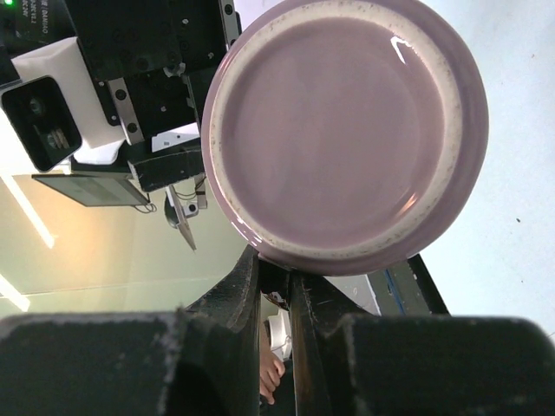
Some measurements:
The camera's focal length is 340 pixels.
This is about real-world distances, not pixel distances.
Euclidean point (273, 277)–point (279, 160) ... 4 cm
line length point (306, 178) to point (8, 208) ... 269 cm
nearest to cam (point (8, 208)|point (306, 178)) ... Point (306, 178)
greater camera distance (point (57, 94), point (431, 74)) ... Point (57, 94)
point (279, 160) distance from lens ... 10 cm
